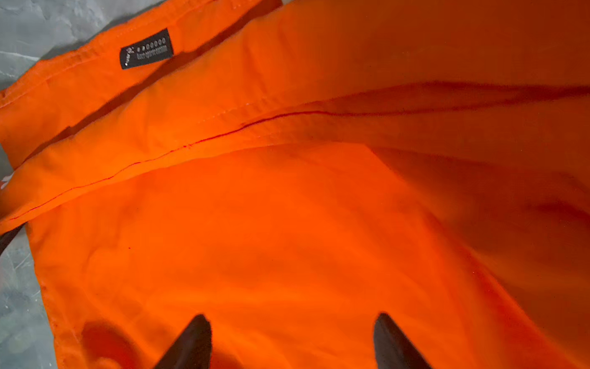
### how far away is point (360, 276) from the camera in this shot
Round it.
0.14 metres.

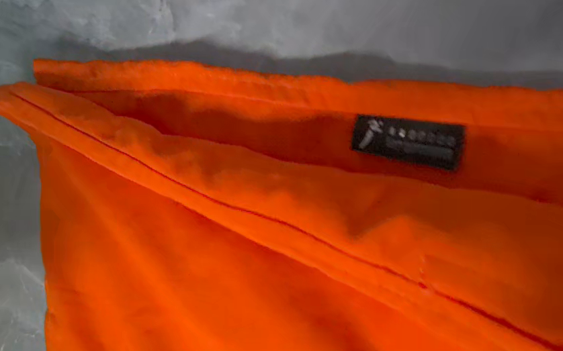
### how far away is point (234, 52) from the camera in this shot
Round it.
0.21 metres.

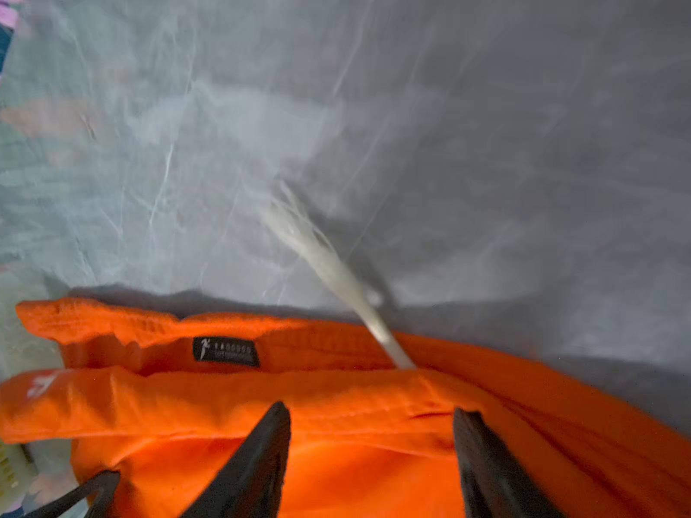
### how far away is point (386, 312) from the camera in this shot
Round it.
0.11 metres.

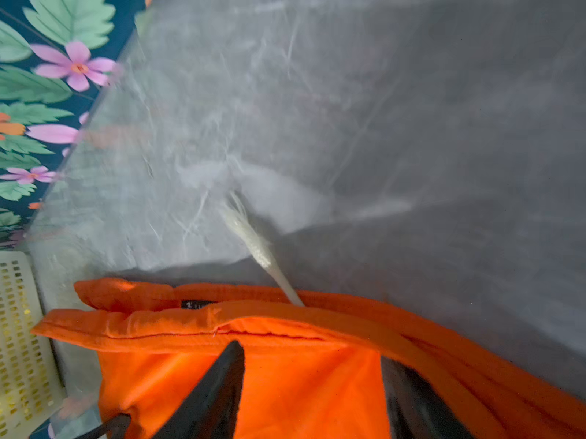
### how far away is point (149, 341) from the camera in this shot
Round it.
0.19 metres.

